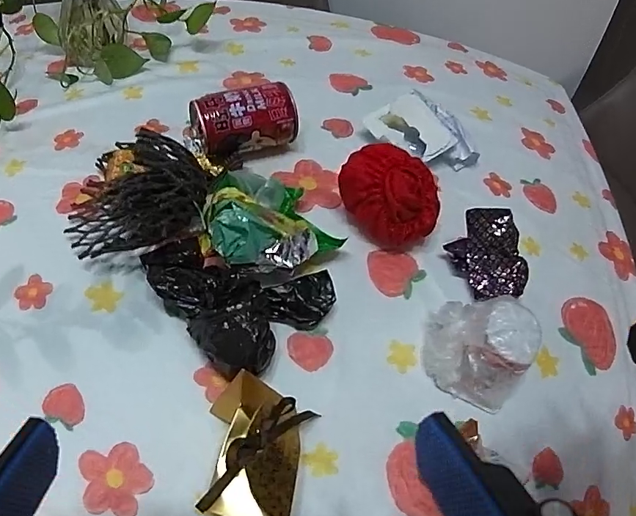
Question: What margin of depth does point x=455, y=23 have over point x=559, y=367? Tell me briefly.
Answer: 0.743 metres farther.

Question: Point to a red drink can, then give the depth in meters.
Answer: x=244, y=116, 0.384 metres

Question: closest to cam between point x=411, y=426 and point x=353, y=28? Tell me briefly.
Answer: Point x=411, y=426.

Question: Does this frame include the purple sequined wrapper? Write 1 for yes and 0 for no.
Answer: 1

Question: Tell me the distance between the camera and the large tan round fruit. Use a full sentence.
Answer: I can't find the large tan round fruit in this picture.

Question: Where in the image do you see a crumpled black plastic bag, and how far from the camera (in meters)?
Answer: x=240, y=310, 0.284 metres

